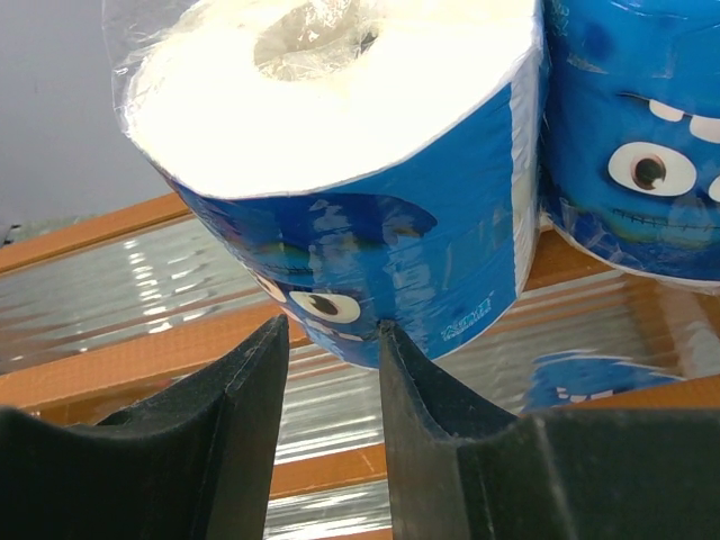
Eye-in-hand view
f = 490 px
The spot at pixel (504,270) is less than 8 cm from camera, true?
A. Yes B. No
B
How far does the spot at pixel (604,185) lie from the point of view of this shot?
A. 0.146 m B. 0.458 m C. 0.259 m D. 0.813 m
A
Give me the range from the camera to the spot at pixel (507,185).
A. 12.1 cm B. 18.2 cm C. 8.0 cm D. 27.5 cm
A
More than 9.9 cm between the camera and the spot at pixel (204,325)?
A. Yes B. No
A
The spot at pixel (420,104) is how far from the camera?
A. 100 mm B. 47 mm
A
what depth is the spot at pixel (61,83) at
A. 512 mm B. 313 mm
A
